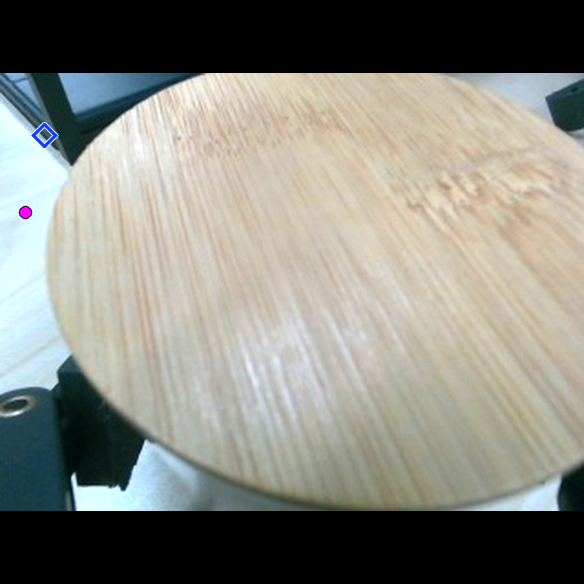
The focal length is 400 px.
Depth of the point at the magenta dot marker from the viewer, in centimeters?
16 centimetres.

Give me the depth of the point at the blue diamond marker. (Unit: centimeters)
18 centimetres.

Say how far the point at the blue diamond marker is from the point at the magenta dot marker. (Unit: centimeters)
5 centimetres.

